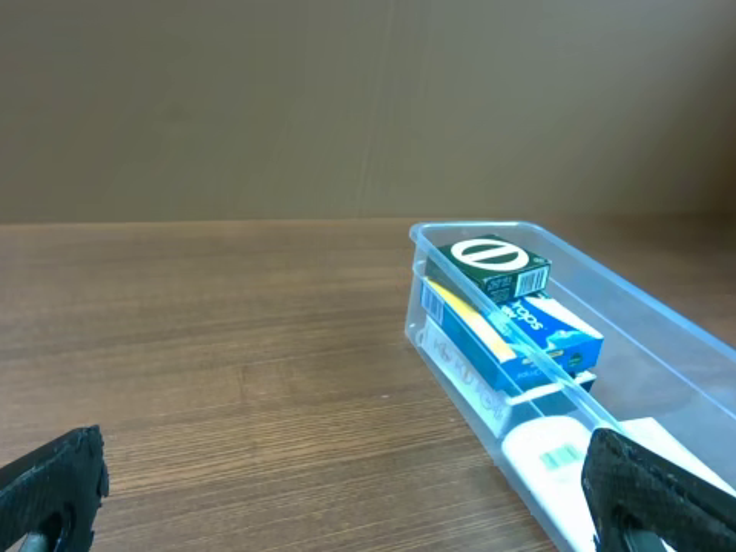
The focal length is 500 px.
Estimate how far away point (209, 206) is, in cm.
59.6
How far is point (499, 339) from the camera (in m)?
0.33
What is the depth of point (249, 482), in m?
0.29
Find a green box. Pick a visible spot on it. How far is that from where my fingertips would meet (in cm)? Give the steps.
Where the fingertips would meet: at (342, 453), depth ≈ 9.5 cm
Green box: at (508, 270), depth ≈ 34.9 cm
Forward = object depth - fingertip depth = 34.9 - 9.5 = 25.4 cm
Right of the fingertips ≈ 11.3 cm
Down from the fingertips ≈ -3.8 cm
Total distance = √(forward² + right² + down²) = √(25.4² + 11.3² + (-3.8)²) = 28.1 cm
